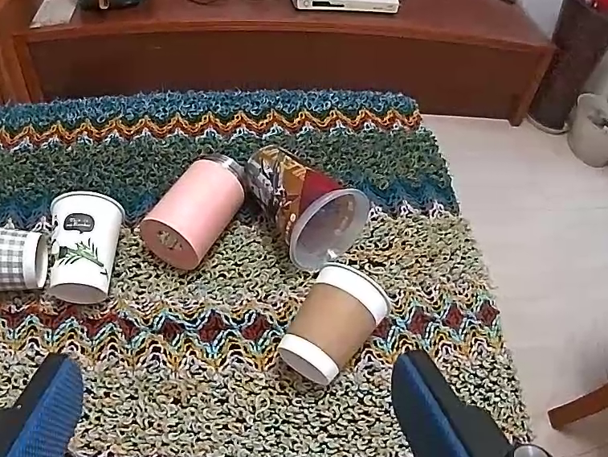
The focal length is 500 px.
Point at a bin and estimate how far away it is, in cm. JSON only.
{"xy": [602, 129], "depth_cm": 141.5}
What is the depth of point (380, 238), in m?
0.501
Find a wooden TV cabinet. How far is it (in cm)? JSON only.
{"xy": [279, 45], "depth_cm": 136.6}
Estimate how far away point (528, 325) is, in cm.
115.7
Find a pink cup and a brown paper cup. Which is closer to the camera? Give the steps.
Pink cup: at (193, 207), depth ≈ 44.5 cm
Brown paper cup: at (336, 322), depth ≈ 38.1 cm
Compare the depths: 38.1 < 44.5
Closer: brown paper cup
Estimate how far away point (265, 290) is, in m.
0.462
